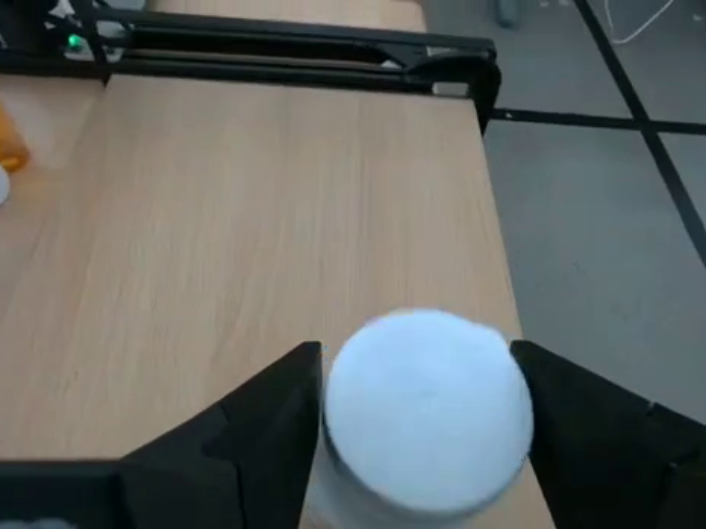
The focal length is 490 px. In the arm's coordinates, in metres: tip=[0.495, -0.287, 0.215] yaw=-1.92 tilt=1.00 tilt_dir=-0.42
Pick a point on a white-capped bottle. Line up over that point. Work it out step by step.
White-capped bottle: at (427, 410)
Where the gripper would land: (415, 359)
Error right in the image ≈ -0.001 m
Error up in the image ≈ -0.017 m
Image right, in the arm's axes = (cos(yaw), sin(yaw)) = (cos(-1.92), sin(-1.92)) = (-0.342, -0.940)
Image up, in the arm's axes = (-sin(yaw), cos(yaw)) = (0.940, -0.342)
Move = error right × image right + error up × image up = -0.001 × (-0.342, -0.940) + (-0.017) × (0.940, -0.342) = (-0.016, 0.007) m
Goal = tip + move = (0.495, -0.287) + (-0.016, 0.007) = (0.479, -0.280) m
Distance to move = √((-0.016)² + 0.007²) = 0.017 m
Lined up already (within 0.02 m)? 0.017 < 0.02, so yes
